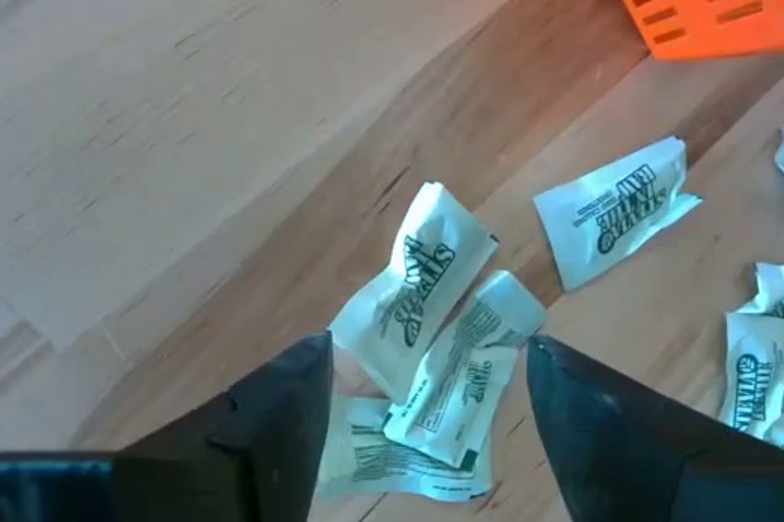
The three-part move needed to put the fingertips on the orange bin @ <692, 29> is 8.1 centimeters to the right, 7.6 centimeters up and 6.8 centimeters forward.
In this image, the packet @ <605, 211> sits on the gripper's right.
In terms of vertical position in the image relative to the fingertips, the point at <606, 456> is further down.
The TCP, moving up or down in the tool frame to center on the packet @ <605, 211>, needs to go 1.9 centimeters up.
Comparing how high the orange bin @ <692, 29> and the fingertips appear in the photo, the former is higher.
